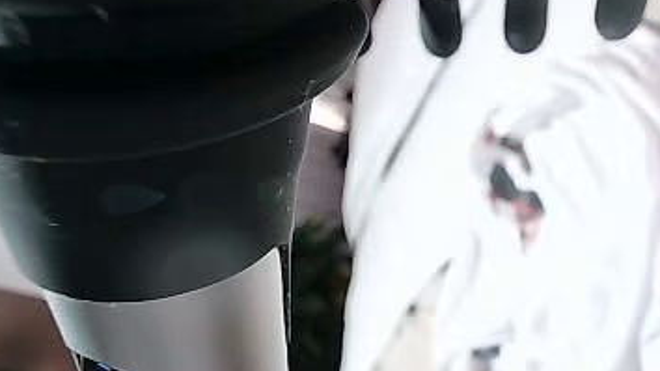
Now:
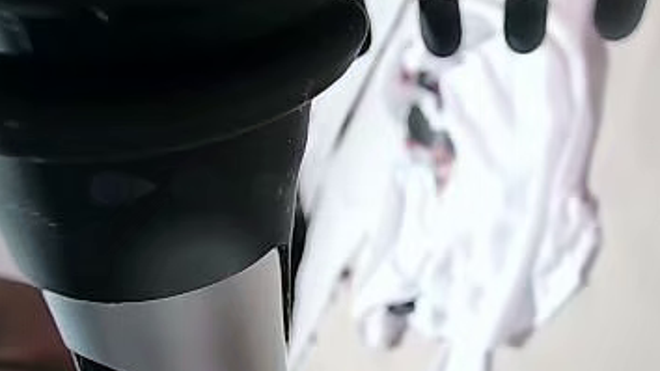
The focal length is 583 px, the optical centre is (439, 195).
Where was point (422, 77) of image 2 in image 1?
[505, 139]
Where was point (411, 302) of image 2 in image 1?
[495, 348]
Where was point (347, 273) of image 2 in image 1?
[414, 309]
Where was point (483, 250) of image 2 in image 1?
[582, 310]
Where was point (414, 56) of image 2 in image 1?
[501, 123]
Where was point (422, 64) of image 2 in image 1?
[508, 127]
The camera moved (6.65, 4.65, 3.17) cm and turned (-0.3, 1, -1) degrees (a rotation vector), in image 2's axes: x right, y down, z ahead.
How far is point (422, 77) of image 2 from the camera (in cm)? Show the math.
In image 1: (505, 139)
Lens distortion: small
With the camera's turn undone = (505, 139) rotated by (0.3, -1, 1) degrees = (496, 137)
Shift in x = 496 - 422 = 74 px
Pixels from centre = 496 - 439 = 57 px
Depth = (focal length · move right - pixels from centre · move ahead) / shift = (583 · 6.65 - 57 · 3.17) / 74 = (3876.95 - 180.69) / 74 = 3696.26 / 74 = 49.9 cm
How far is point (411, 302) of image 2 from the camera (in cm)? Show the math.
In image 1: (495, 348)
Lens distortion: small
With the camera's turn undone = (495, 348) rotated by (0.3, -1, 1) degrees = (482, 345)
Shift in x = 482 - 411 = 71 px
Pixels from centre = 482 - 439 = 43 px
Depth = (focal length · move right - pixels from centre · move ahead) / shift = (583 · 6.65 - 43 · 3.17) / 71 = (3876.95 - 136.31) / 71 = 3740.64 / 71 = 52.7 cm
